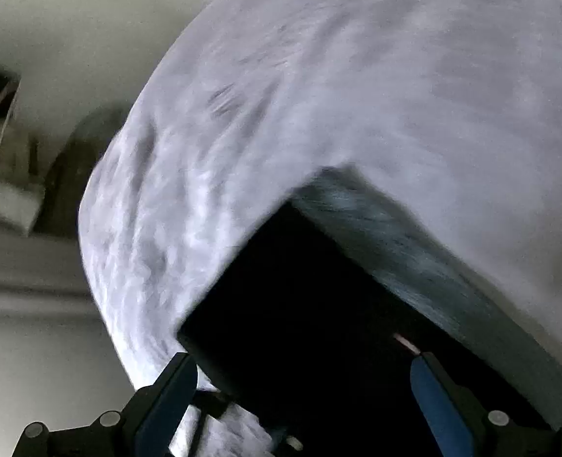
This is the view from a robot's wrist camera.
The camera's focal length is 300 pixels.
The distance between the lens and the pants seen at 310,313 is 212 millimeters.
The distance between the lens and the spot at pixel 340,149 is 245 millimeters.
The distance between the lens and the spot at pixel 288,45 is 304 millimeters.
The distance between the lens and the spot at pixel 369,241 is 207 millimeters.
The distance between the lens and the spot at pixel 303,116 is 271 millimeters.
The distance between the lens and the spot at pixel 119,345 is 325 millimeters.
